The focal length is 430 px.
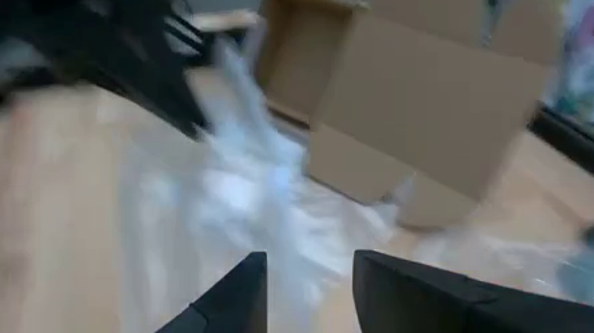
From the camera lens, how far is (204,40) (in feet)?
1.817

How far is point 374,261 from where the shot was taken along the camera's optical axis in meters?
0.095

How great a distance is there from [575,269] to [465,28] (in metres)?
0.179

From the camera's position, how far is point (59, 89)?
1.533 ft

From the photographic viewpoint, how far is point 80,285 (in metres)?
0.263

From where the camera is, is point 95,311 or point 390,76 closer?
point 95,311

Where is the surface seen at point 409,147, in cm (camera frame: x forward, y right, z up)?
(34.5, 8.7, 1.5)

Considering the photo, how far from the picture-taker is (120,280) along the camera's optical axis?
26.8 centimetres

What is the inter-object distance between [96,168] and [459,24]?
30.8 cm

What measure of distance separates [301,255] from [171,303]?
92 mm

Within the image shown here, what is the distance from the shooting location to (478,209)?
34.4 centimetres

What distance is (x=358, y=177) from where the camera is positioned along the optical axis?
1.150ft

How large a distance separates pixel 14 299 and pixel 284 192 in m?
0.202

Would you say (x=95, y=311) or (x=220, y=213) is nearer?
(x=95, y=311)

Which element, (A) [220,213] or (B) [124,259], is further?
(A) [220,213]

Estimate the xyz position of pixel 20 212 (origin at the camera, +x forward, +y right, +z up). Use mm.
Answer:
(313, -211, -35)

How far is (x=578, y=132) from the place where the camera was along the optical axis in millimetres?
406
